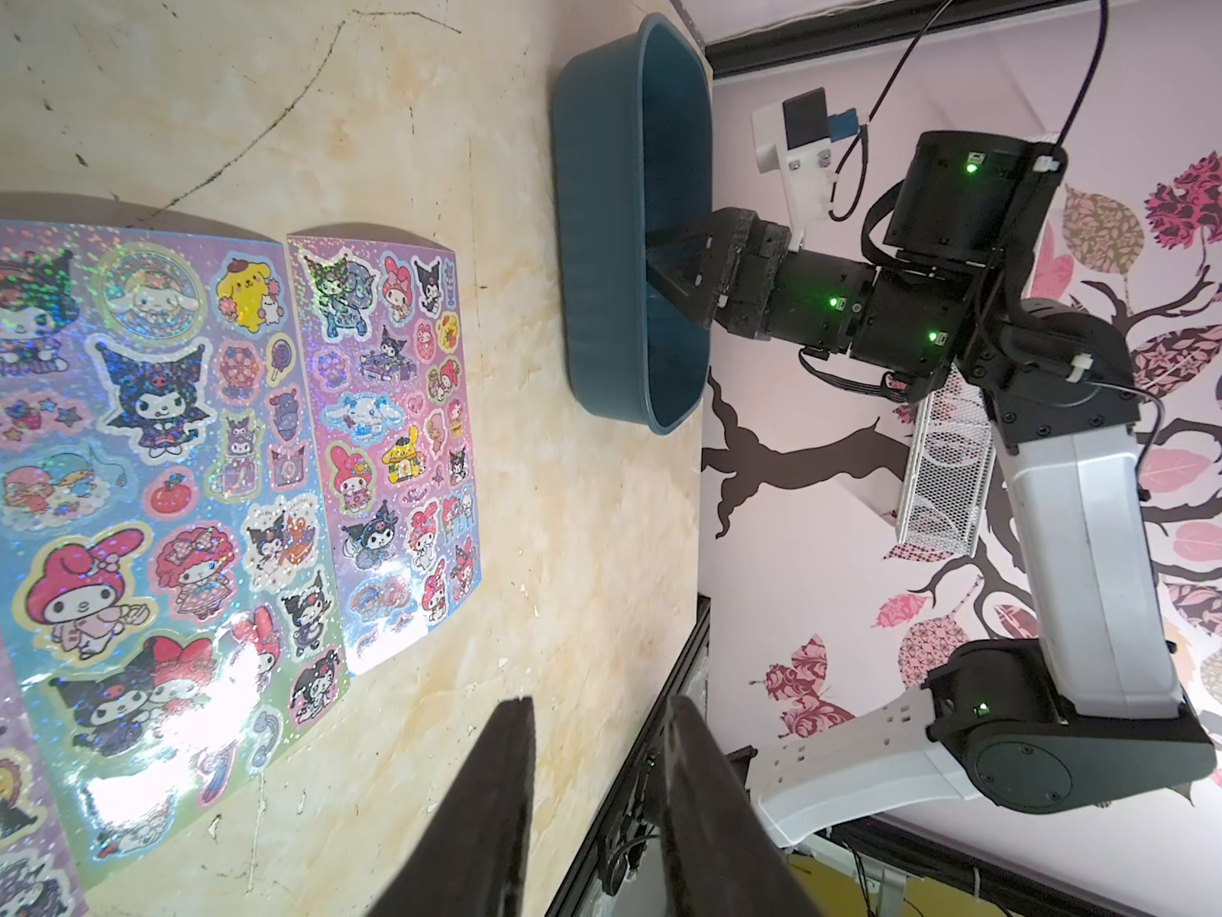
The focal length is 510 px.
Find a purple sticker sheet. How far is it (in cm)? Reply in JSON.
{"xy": [373, 294], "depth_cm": 20.4}
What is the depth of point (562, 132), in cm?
30.1
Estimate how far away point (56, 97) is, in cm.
12.4
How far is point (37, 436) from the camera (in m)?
0.124
